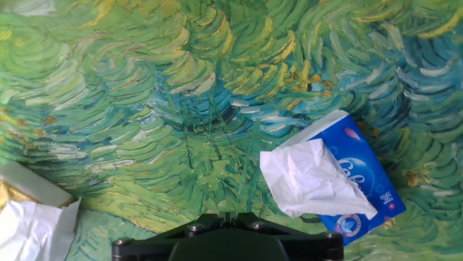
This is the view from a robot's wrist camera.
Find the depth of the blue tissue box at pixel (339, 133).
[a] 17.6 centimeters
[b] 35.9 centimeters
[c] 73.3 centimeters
b
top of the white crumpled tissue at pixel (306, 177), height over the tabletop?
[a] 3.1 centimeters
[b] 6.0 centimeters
b
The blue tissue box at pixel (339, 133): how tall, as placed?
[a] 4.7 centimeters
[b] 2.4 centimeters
a
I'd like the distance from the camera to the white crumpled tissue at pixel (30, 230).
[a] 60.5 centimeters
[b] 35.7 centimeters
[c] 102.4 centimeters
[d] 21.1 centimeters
b
